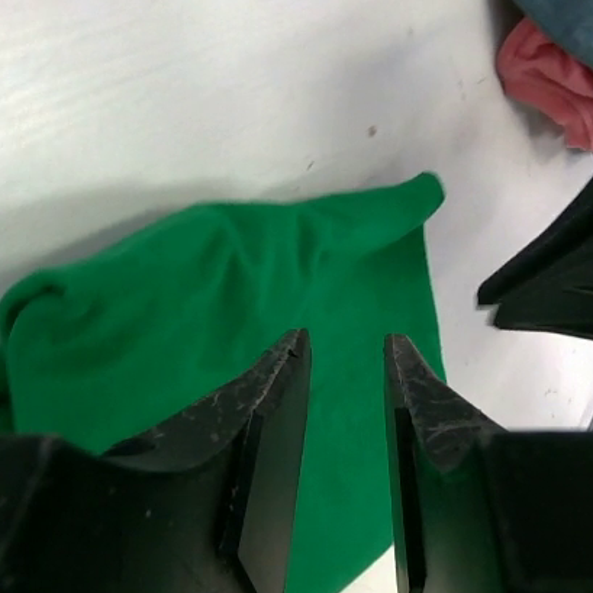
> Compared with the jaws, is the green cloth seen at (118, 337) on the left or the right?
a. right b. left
b
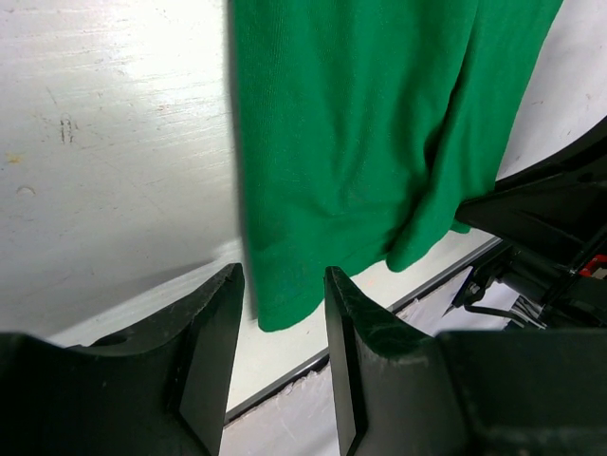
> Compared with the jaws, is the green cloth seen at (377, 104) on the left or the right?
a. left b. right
b
